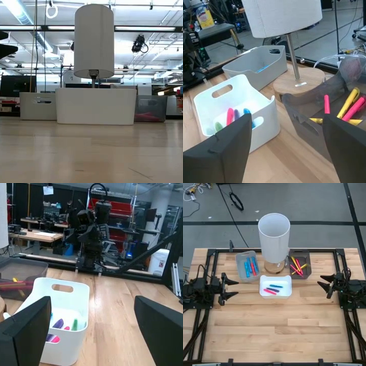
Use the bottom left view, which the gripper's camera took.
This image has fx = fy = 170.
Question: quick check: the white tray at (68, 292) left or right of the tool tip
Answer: Left

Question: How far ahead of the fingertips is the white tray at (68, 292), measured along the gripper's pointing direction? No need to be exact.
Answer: 31 centimeters

